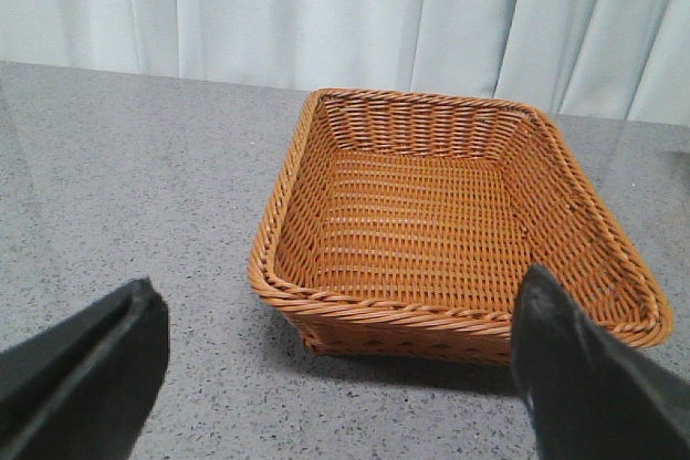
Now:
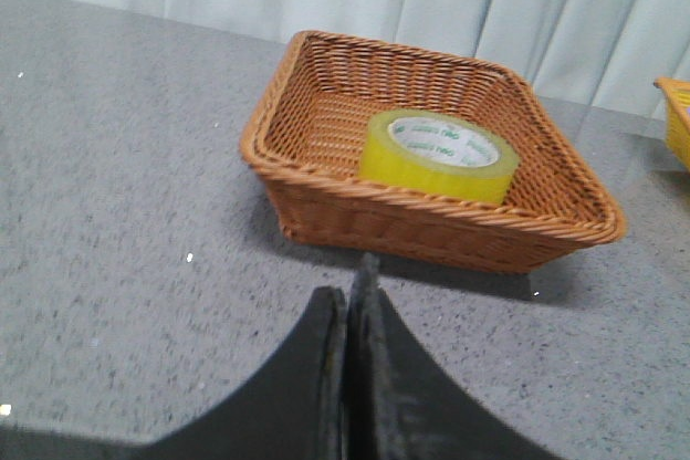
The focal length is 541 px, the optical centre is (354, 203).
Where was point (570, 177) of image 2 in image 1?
[606, 250]
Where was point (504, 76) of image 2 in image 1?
[529, 116]
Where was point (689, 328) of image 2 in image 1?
out of view
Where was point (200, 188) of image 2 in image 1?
[218, 293]
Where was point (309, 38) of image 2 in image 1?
[322, 97]
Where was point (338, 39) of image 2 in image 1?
[352, 94]
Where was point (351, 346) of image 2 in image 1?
on the gripper
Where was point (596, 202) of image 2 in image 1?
[637, 288]
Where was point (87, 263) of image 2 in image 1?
hidden
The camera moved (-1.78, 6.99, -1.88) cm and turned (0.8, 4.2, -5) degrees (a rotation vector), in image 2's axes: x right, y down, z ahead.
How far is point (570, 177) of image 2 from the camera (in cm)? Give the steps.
Match in image 1: (606, 250)
Lens distortion: small
Corrected for the turn = (606, 250) rotated by (-0.8, -4.2, 5) degrees = (554, 276)
Disparity in y = 276 − 177 = 99 px
Pixels from centre = 276 − 203 = 73 px
Depth = (focal length × move down − pixels from centre × move ahead) ÷ disparity = (541 × 6.99 − 73 × (-1.88)) ÷ 99 = (3781.59 − (-137.24)) ÷ 99 = 3918.83 ÷ 99 = 39.6 cm
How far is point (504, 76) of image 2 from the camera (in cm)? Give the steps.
Match in image 1: (529, 116)
Lens distortion: small
Corrected for the turn = (529, 116) rotated by (-0.8, -4.2, 5) degrees = (492, 139)
Disparity in y = 139 − 76 = 63 px
Pixels from centre = 139 − 203 = -64 px
Depth = (focal length × move down − pixels from centre × move ahead) ÷ disparity = (541 × 6.99 − (-64) × (-1.88)) ÷ 63 = (3781.59 − 120.32) ÷ 63 = 3661.27 ÷ 63 = 58.1 cm
